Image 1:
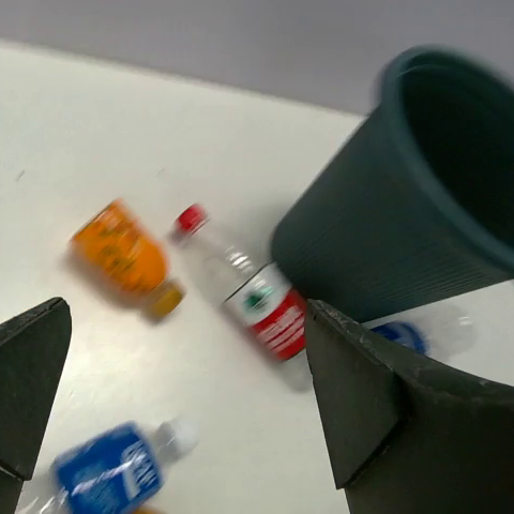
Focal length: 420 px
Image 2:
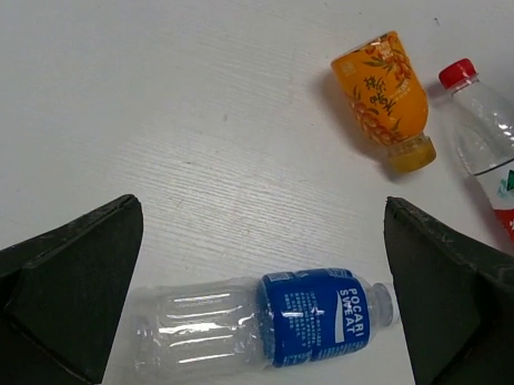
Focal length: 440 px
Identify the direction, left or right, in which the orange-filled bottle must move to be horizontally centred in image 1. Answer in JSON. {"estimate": "right"}
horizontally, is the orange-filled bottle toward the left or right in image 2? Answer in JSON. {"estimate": "right"}
